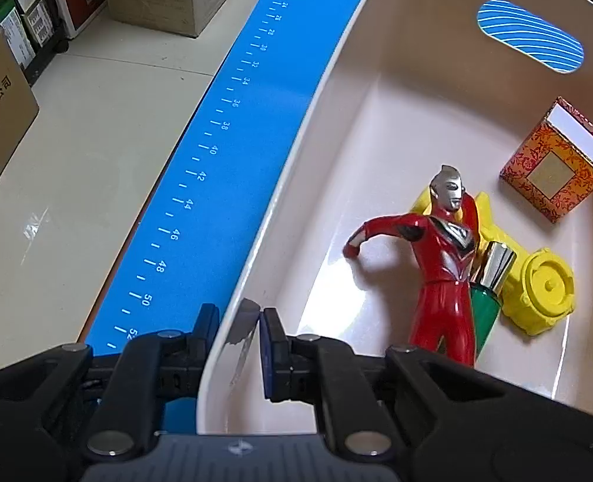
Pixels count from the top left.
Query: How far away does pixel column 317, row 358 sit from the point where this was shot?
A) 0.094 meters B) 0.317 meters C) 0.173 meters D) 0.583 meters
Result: A)
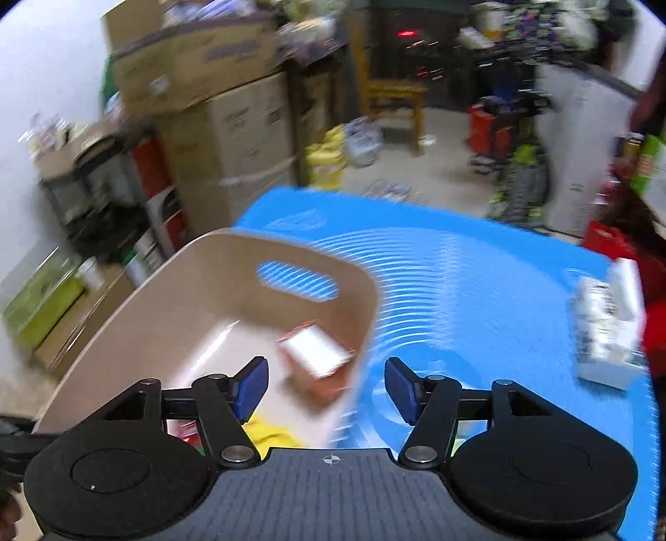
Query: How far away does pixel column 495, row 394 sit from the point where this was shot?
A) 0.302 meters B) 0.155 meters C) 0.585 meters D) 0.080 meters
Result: D)
